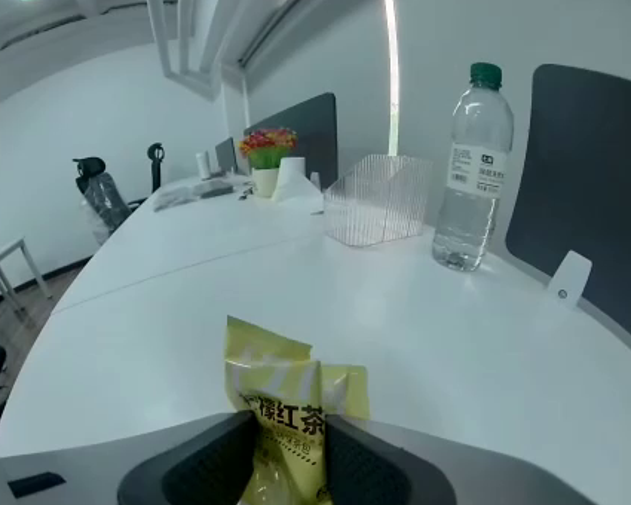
### From the camera's viewpoint, is the point at [487, 296] closer in than the crumpled yellow tea packet? Reply YES or NO.
NO

### Depth to the point at [207, 137], please. Report lengths in mm.
2552mm

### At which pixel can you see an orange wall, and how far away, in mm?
The camera can't see the orange wall from here.

### Compared to the point at [278, 409], how much farther from the lens is the point at [224, 128] in mm?
1999mm

